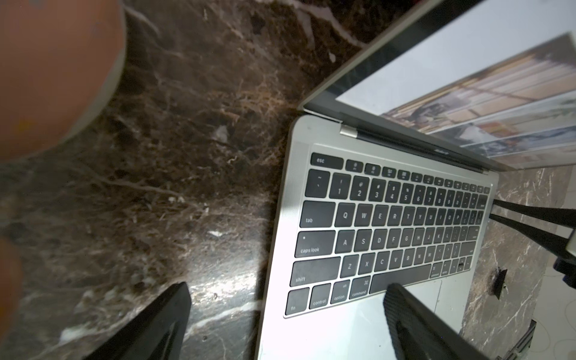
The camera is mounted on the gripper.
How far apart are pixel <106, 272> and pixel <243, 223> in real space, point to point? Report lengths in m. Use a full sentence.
From pixel <106, 272> to pixel <243, 223> it is 0.063 meters.
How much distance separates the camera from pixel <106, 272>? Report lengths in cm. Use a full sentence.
Seen from the camera, pixel <106, 272> lies at a depth of 8.9 centimeters.
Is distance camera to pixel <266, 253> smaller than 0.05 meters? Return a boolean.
False
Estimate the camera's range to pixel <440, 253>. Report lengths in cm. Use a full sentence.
From where the picture was taken, pixel <440, 253> is about 21.6 centimeters away.
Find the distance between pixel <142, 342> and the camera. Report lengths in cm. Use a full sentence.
From where the picture was taken, pixel <142, 342> is about 6.5 centimeters away.
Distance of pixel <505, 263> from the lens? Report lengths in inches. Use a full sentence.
The distance between the lens and pixel <505, 263> is 14.0 inches.
